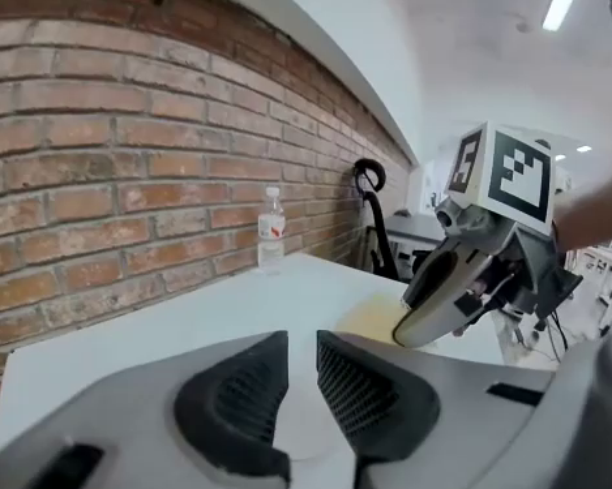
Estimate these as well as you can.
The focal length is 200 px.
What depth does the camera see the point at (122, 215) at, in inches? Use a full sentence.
The camera is separated from the point at (122, 215) by 10.6 inches.
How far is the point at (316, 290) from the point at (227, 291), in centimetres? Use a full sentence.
Measured point to point, the point at (316, 290) and the point at (227, 291) are 21.3 centimetres apart.
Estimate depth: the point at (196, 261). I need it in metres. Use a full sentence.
Along the camera's viewing axis, the point at (196, 261) is 0.414 metres out.
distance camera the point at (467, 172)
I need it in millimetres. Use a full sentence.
The distance between the lens and the point at (467, 172) is 127 millimetres.
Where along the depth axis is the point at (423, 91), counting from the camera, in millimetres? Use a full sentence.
The distance between the lens and the point at (423, 91) is 1990 millimetres.
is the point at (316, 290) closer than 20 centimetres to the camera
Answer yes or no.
no
